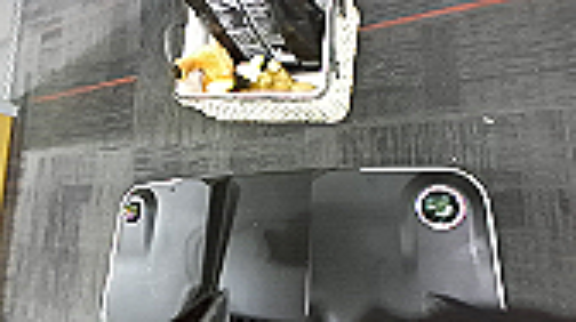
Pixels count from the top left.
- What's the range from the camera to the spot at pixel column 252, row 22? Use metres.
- about 0.654 m
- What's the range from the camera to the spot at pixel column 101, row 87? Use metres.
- about 1.120 m
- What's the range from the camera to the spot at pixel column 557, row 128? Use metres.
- about 0.563 m
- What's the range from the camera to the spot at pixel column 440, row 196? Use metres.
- about 0.374 m
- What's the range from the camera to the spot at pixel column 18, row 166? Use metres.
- about 1.280 m
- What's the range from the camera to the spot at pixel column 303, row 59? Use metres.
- about 0.718 m
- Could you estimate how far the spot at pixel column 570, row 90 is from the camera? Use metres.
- about 0.562 m
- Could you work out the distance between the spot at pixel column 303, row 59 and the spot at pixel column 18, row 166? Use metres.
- about 1.333 m
